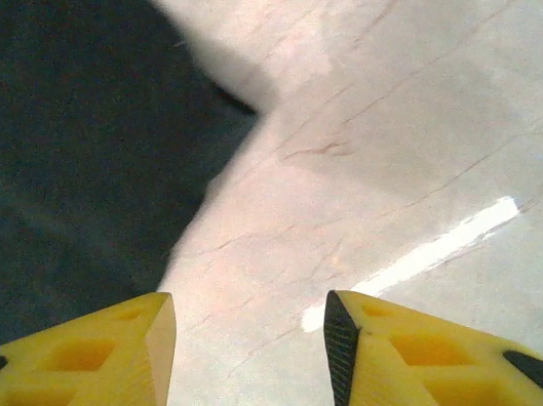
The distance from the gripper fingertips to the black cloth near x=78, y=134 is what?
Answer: 10.3 centimeters
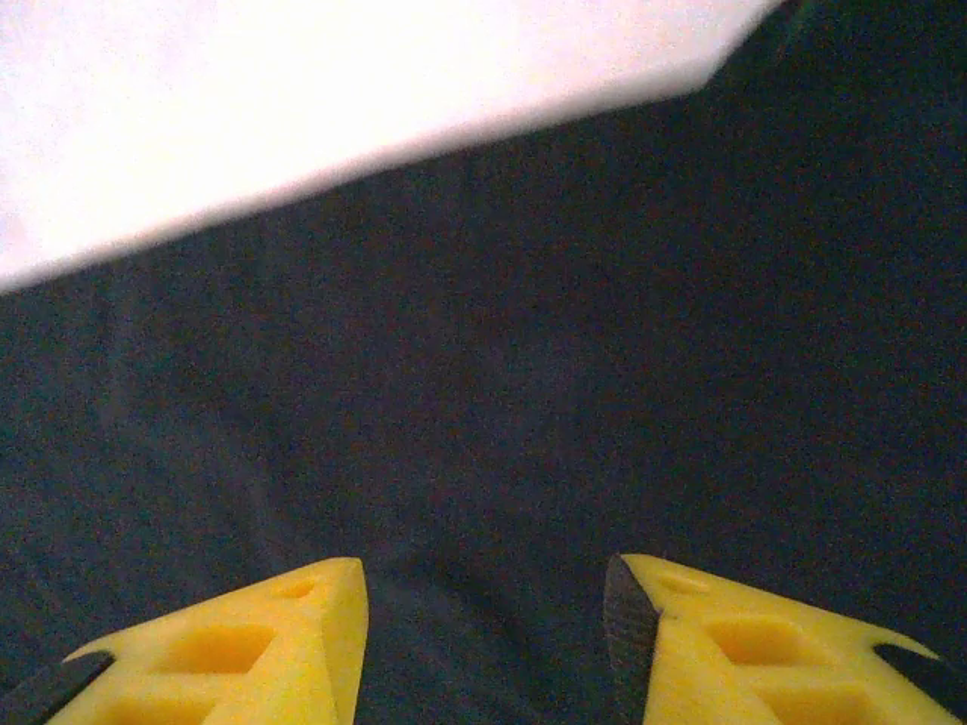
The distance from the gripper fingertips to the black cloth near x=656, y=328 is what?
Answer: 8.3 centimeters
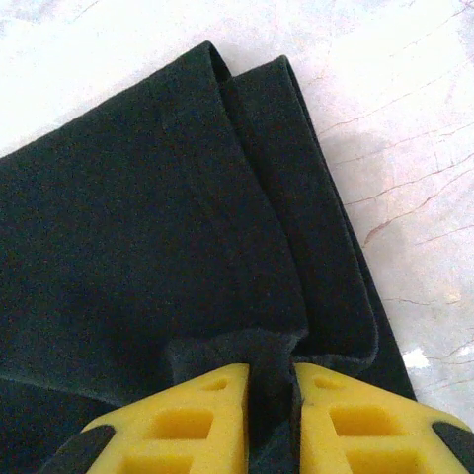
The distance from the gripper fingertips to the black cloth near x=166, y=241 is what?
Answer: 6.3 centimeters
